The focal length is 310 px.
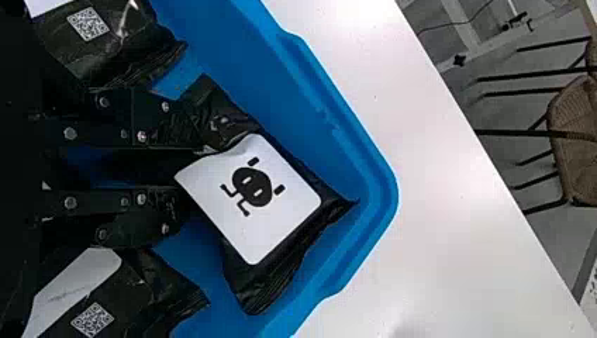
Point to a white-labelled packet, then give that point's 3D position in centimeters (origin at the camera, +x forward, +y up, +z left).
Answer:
(264,204), at (16.2, -2.0, 1.9)

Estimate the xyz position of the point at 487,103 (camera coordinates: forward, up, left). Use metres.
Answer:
(1.644, 0.351, -1.027)

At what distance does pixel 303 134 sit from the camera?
194mm

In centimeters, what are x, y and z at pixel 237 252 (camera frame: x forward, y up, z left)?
(16.2, -4.5, 3.3)

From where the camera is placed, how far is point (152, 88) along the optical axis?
197mm

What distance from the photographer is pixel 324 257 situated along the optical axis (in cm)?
17.1

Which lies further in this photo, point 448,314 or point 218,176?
point 448,314

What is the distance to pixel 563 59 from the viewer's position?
2083mm

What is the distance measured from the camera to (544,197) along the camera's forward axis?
5.963 ft

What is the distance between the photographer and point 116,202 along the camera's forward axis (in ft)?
0.393

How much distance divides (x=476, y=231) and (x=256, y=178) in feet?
0.948

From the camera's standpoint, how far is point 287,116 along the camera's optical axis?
19.2 cm

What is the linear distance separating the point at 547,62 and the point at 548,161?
659 millimetres

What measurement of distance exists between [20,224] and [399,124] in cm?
28.4

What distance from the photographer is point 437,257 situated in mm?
306

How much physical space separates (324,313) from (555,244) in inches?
88.36

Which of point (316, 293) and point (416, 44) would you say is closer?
point (316, 293)

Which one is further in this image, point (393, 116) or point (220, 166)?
point (393, 116)
